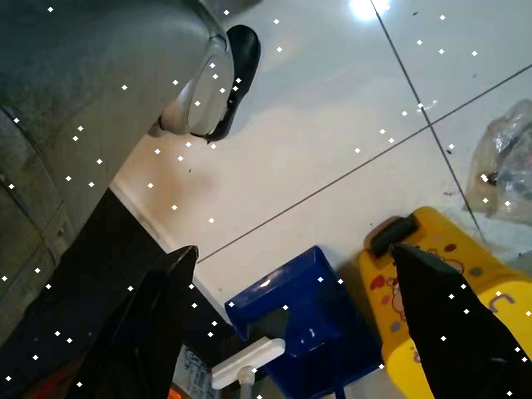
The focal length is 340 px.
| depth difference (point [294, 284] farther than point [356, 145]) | 105 mm |
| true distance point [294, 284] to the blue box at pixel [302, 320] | 101 mm |
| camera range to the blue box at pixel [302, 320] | 777 mm |
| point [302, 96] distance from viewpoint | 611 mm |
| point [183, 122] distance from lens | 274 mm |
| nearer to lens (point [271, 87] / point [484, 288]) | point [484, 288] |
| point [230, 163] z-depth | 660 mm |
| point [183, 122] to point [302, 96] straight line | 383 mm |
